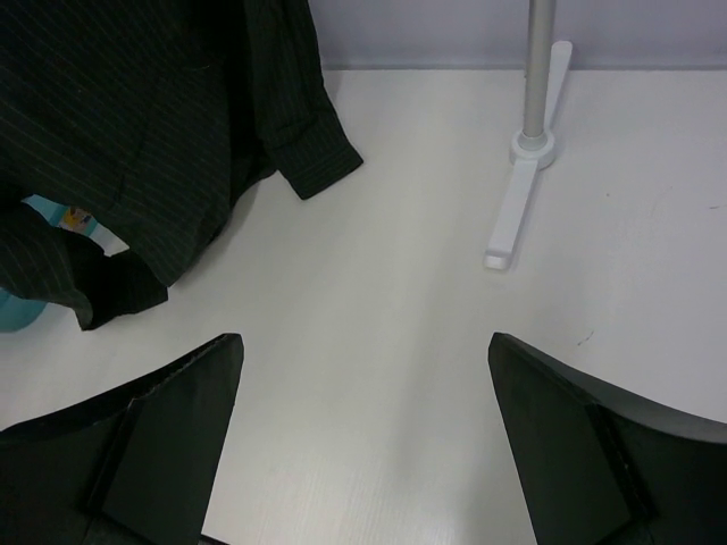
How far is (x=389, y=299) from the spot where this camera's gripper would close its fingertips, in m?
0.404

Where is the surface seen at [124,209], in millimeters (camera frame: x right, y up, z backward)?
(-267, 75, -484)

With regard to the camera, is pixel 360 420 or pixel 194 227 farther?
pixel 194 227

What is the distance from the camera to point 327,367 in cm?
53.4

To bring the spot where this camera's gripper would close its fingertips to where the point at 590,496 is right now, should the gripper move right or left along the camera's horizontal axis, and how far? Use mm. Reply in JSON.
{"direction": "right", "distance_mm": 42}

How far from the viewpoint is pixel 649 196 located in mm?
532

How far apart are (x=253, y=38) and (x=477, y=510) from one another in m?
0.610

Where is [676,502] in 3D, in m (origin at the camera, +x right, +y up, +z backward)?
(0.042, -0.031, -0.060)

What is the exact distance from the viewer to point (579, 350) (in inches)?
18.80

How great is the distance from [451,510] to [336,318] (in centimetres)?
24.8

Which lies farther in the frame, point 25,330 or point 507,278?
point 25,330

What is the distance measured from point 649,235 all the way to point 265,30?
1.783ft

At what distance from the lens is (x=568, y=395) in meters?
0.089

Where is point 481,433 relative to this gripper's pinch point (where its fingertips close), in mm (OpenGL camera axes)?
(121, -145, -317)

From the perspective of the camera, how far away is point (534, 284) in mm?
519

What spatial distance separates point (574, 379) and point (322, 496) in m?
0.444

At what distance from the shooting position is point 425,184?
610mm

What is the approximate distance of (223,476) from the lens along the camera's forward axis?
508 mm

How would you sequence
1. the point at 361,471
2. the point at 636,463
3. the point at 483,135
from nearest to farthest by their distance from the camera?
1. the point at 636,463
2. the point at 361,471
3. the point at 483,135

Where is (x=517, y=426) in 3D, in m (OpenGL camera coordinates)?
(0.041, -0.040, -0.120)

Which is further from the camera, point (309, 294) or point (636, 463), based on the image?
point (309, 294)

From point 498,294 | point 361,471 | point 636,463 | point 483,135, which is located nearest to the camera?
point 636,463

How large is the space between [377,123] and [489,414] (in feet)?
1.468

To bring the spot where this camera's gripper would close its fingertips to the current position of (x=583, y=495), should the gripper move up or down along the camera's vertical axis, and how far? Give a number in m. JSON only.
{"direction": "down", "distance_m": 0.022}

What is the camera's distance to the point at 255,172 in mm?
675

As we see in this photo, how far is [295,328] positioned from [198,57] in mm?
334

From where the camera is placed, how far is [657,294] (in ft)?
1.585
